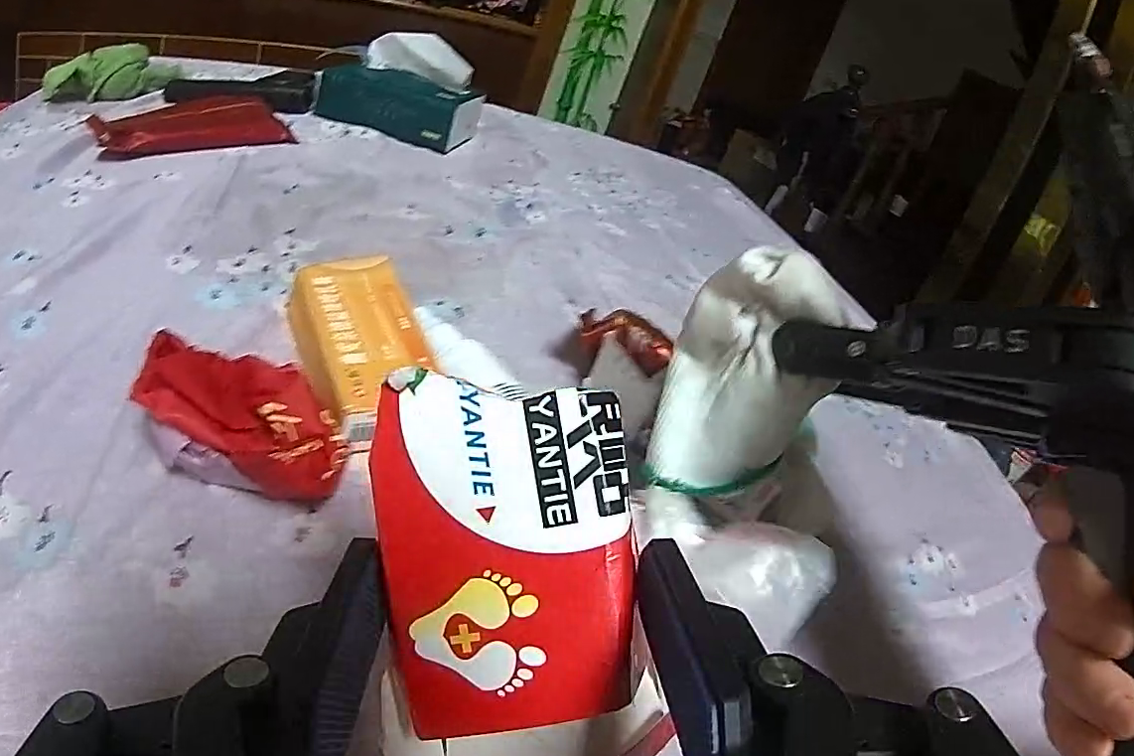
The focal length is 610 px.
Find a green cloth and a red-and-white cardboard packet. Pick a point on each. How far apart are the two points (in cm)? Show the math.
Green cloth: at (118, 72), depth ≈ 43.5 cm
Red-and-white cardboard packet: at (520, 699), depth ≈ 10.2 cm
Difference in the image plane ≈ 53.0 cm
Depth difference = 43.5 - 10.2 = 33.3 cm
Total distance = √(difference in the image plane² + depth difference²) = √(53.0² + 33.3²) = 62.6 cm
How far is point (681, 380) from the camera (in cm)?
21.4
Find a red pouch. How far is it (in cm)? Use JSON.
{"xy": [217, 121], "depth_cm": 41.7}
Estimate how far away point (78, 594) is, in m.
0.146
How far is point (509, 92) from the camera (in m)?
1.092
